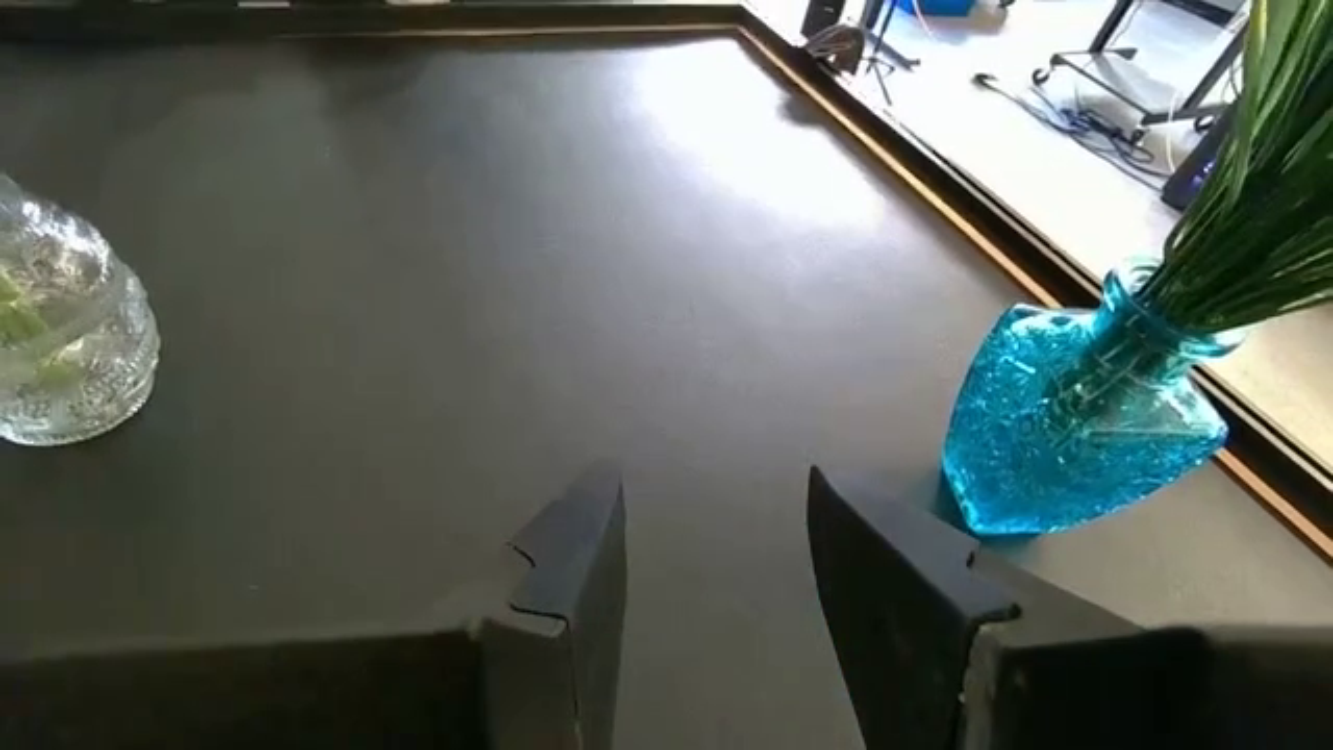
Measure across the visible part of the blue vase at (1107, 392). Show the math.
True size ≈ 12.1 cm
Edge pixels: (944, 453), (1237, 345)
Apparent size = sqrt((1237 - 944)^2 + (453 - 345)^2) = 312 px
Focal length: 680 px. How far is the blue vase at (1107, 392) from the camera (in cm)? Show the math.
Depth = focal length * true size / apparent size = 680 * 12.1 / 312 = 26.4 cm
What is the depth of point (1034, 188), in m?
2.39
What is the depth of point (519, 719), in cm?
4.4
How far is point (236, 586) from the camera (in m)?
0.24
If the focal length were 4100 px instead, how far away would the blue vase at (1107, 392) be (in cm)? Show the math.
Depth = focal length * true size / apparent size = 4100 * 12.1 / 312 = 159.0 cm
